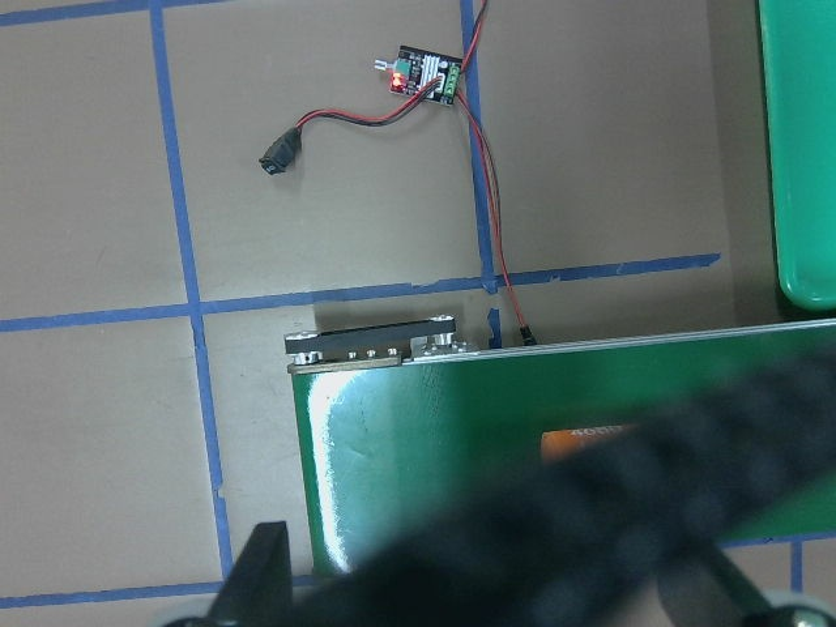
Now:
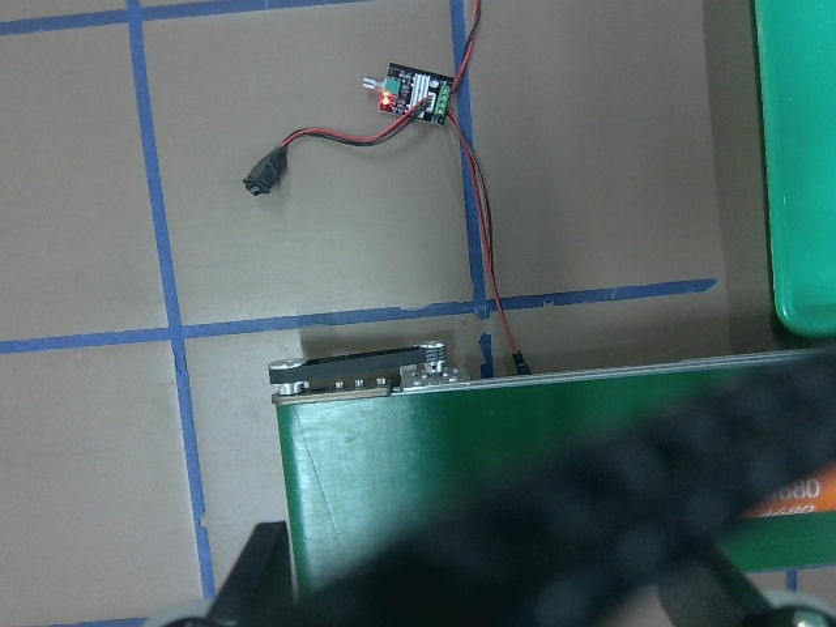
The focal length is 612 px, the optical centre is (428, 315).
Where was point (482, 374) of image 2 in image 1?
[491, 346]
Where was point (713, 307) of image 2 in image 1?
[718, 282]
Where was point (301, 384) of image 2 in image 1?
[315, 354]
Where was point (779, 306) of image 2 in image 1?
[782, 279]
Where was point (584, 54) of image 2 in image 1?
[589, 34]
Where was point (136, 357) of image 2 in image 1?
[157, 332]
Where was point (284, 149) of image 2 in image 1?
[298, 130]
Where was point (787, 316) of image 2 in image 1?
[790, 289]
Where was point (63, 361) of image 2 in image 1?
[87, 336]
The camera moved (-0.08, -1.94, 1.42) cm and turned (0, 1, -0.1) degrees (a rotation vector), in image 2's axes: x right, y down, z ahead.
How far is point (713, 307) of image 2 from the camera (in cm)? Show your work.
In image 1: (718, 282)
Lens distortion: small
With the camera's turn undone = (718, 282) rotated by (0, -1, 0.1) degrees = (705, 283)
Parallax in y = 283 - 307 = -24 px
Pixels from centre = 283 - 315 = -32 px
Depth = (focal length · move down - pixels from centre · move ahead) / parallax = (612 · (-1.94) - (-32) · 1.42) / (-24) = (-1187.28 - (-45.44)) / (-24) = -1141.84 / (-24) = 47.6 cm
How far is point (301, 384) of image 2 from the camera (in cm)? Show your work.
In image 1: (315, 354)
Lens distortion: small
With the camera's turn undone = (315, 354) rotated by (0, -1, 0.1) degrees = (304, 354)
Parallax in y = 354 - 384 = -30 px
Pixels from centre = 354 - 315 = 39 px
Depth = (focal length · move down - pixels from centre · move ahead) / parallax = (612 · (-1.94) - 39 · 1.42) / (-30) = (-1187.28 - 55.38) / (-30) = -1242.66 / (-30) = 41.4 cm
